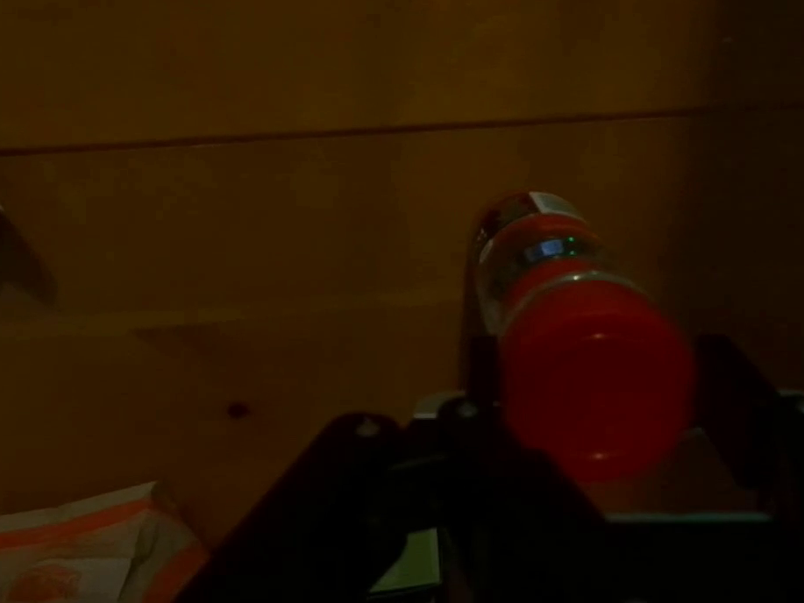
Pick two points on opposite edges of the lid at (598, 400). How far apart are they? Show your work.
Physical span: about 5.2 cm
Endpoints: (592, 280), (603, 479)
Apparent span = sqrt((603 - 592)^2 + (479 - 280)^2) = 199 px
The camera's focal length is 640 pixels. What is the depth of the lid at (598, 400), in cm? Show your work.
Depth = focal length * physical span / apparent span = 640 * 5.2 / 199 = 16.7 cm
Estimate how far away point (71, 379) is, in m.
0.301
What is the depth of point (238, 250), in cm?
28.4
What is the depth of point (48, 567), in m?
0.278
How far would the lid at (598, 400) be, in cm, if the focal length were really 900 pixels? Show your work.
Depth = focal length * physical span / apparent span = 900 * 5.2 / 199 = 23.5 cm
